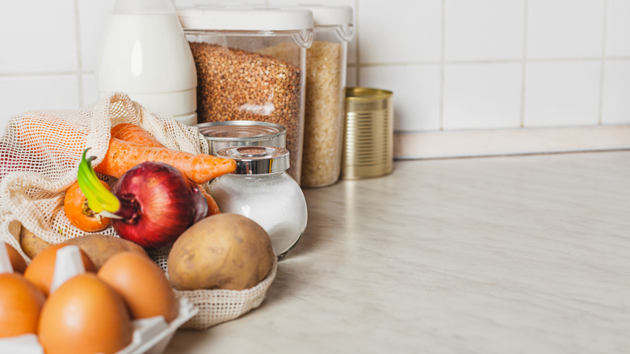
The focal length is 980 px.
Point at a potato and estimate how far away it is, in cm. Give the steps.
Pixel: (220, 254)
Edges: (169, 264), (270, 245)
Apparent size = √((270 - 169)² + (264 - 245)²) = 103 px
Physical size ≈ 7.5 cm
Distance from the camera = focal length · physical size / apparent size = 980 · 7.5 / 103 = 71.4 cm
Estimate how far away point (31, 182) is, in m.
0.778
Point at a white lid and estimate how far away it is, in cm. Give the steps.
Pixel: (245, 18)
Edges: (177, 13), (311, 19)
Apparent size = √((311 - 177)² + (19 - 13)²) = 134 px
Physical size ≈ 12.9 cm
Distance from the camera = focal length · physical size / apparent size = 980 · 12.9 / 134 = 94.3 cm
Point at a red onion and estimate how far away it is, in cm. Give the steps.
Pixel: (157, 204)
Edges: (115, 212), (203, 195)
Apparent size = √((203 - 115)² + (212 - 195)²) = 90 px
Physical size ≈ 6.7 cm
Distance from the camera = focal length · physical size / apparent size = 980 · 6.7 / 90 = 73.0 cm
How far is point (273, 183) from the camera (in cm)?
81.6
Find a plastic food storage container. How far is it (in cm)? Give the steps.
Pixel: (325, 95)
Edges: (318, 186), (333, 6)
Apparent size = √((333 - 318)² + (186 - 6)²) = 181 px
Physical size ≈ 19.7 cm
Distance from the camera = focal length · physical size / apparent size = 980 · 19.7 / 181 = 106.7 cm
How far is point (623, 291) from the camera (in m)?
0.782
